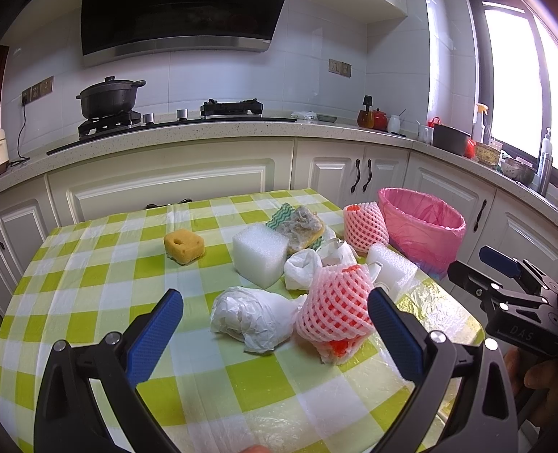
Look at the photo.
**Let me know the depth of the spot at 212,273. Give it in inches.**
13.1 in

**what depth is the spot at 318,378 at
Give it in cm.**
19.6 cm

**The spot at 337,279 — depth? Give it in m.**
0.199 m

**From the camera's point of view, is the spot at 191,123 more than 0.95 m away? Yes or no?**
no

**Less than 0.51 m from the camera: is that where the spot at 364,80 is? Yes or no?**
no

